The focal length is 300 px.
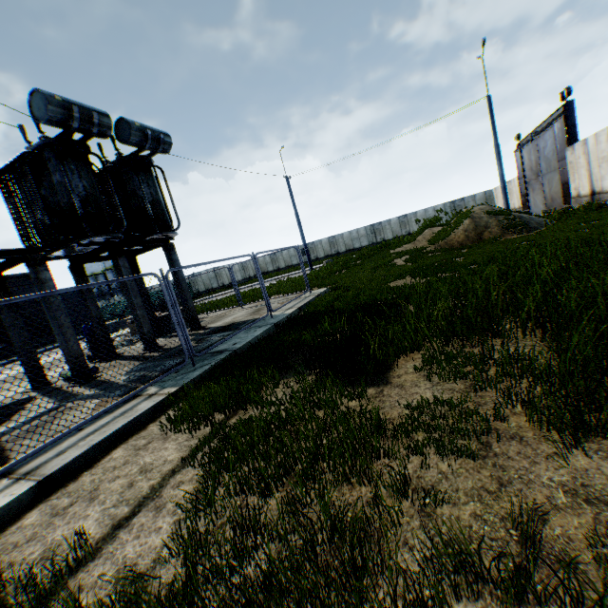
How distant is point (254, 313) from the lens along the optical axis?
39.4 feet

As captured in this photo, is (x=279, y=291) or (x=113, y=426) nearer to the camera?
(x=113, y=426)

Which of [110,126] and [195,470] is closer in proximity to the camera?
[195,470]

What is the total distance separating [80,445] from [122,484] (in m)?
1.44

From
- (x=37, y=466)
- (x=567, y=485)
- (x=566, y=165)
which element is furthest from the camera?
(x=566, y=165)

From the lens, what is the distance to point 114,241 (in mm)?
9531

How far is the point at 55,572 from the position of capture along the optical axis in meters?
2.26

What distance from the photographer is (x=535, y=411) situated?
246 cm

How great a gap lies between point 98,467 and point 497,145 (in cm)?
2291

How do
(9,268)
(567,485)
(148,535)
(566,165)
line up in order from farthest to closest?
1. (566,165)
2. (9,268)
3. (148,535)
4. (567,485)

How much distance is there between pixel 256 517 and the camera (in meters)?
2.22

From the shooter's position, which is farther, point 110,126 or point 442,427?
point 110,126

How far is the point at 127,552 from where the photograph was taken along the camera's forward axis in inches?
94.7

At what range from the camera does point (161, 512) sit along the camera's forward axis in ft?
9.00

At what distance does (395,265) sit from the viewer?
12906 millimetres

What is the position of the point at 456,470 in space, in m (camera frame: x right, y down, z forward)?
(1.16, 1.27, 2.31)

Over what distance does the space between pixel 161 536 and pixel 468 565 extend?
226 centimetres

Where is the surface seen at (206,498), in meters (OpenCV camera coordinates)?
(-0.82, 1.63, 2.55)

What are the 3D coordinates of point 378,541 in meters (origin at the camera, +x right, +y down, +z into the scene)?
(0.44, 1.40, 1.79)

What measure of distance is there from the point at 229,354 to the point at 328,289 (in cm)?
761

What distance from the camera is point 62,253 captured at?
964cm

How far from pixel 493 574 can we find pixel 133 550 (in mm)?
2538

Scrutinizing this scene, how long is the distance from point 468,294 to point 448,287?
8.36ft
